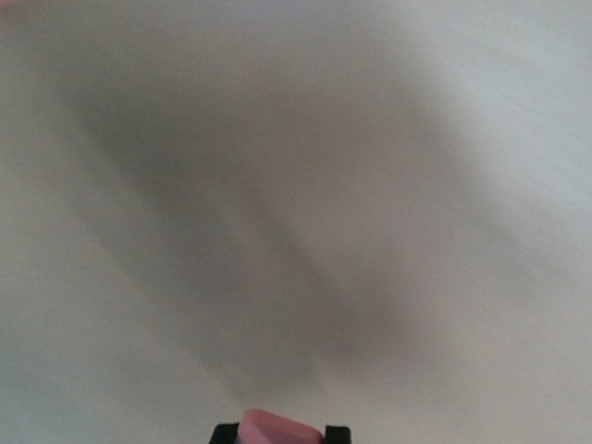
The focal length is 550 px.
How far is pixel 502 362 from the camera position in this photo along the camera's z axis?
190mm

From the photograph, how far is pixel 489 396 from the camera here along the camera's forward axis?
0.634 ft

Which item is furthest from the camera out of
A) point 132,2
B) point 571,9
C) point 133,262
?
point 133,262

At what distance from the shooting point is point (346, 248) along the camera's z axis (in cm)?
19.0

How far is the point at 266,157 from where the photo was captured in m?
0.187

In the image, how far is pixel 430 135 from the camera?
0.578 ft

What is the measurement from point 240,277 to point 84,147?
71 mm

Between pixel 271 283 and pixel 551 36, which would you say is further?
pixel 271 283

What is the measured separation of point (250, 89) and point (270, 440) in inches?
4.29

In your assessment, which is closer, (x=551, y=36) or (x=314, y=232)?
(x=551, y=36)

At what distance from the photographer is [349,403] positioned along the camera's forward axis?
0.203 meters

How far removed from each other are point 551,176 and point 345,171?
0.066 meters

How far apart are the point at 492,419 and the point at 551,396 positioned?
2.3 cm

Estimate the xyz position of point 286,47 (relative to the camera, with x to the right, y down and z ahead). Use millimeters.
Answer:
(-3, -55, 177)

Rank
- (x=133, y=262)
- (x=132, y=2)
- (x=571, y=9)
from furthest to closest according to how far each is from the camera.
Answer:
(x=133, y=262), (x=132, y=2), (x=571, y=9)

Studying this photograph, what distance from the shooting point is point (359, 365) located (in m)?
0.199

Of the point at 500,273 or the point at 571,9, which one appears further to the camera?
the point at 500,273

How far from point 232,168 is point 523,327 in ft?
0.377

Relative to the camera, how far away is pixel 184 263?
0.201 meters

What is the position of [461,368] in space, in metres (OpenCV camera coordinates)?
(0.060, 0.053, 0.193)

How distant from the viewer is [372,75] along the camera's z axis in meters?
0.175

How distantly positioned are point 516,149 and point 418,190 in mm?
33

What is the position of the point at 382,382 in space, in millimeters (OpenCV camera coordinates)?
(32, 60, 199)
